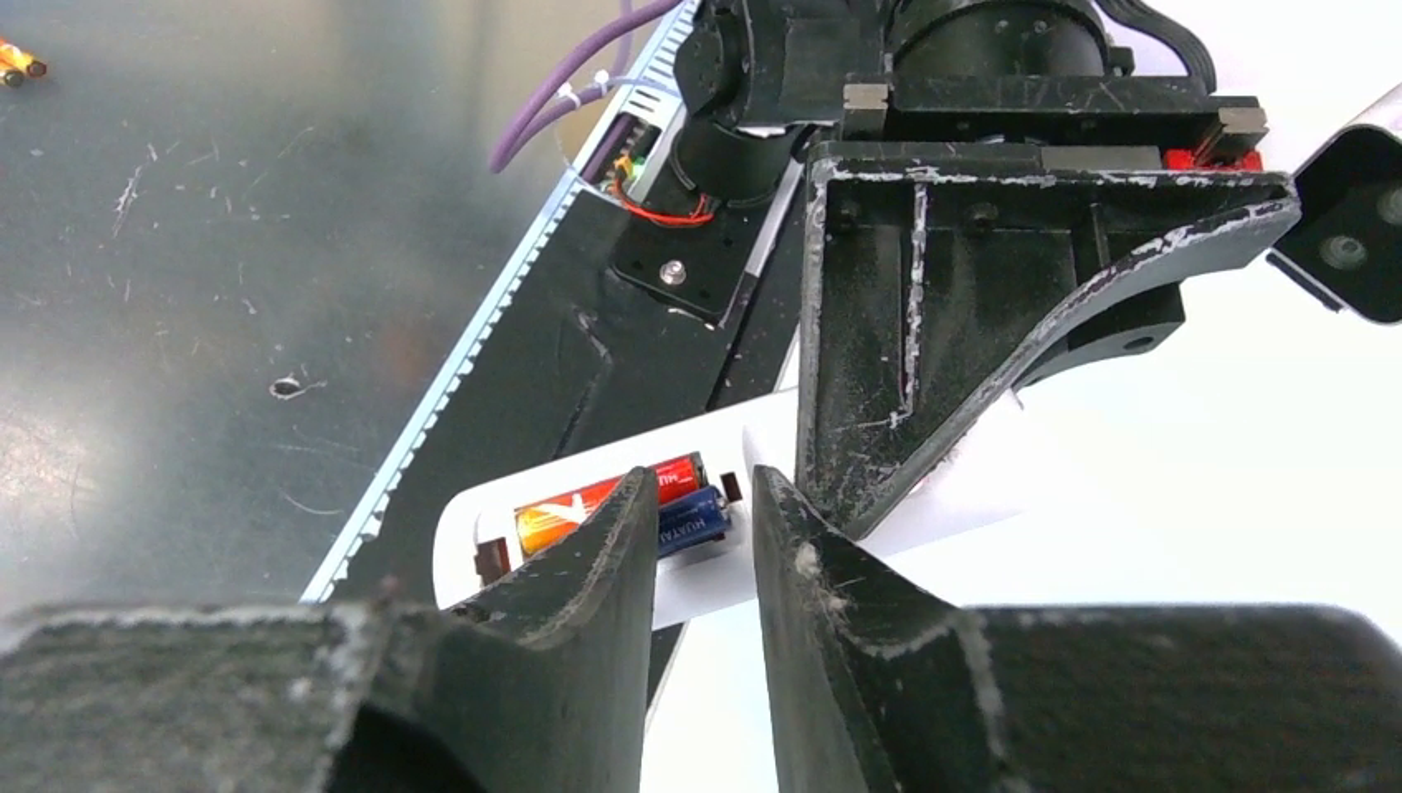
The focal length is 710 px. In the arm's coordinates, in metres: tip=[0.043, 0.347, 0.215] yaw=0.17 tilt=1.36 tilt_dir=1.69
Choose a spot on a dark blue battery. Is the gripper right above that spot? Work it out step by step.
Dark blue battery: at (693, 522)
Spot straight below the gripper: (695, 493)
Gap right in the picture ≈ 0.000 m
Gap up in the picture ≈ -0.006 m
Picture right, in the arm's axes = (cos(yaw), sin(yaw)) = (cos(0.17), sin(0.17)) = (0.986, 0.169)
Picture up, in the arm's axes = (-sin(yaw), cos(yaw)) = (-0.169, 0.986)
Move = gap right × picture right + gap up × picture up = 0.000 × (0.986, 0.169) + (-0.006) × (-0.169, 0.986) = (0.001, -0.006) m
Target = tip + move = (0.043, 0.347) + (0.001, -0.006) = (0.044, 0.341) m
Distance to move = √(0.001² + (-0.006)²) = 0.006 m
Lined up (within 0.02 m)? 0.006 < 0.02, so yes
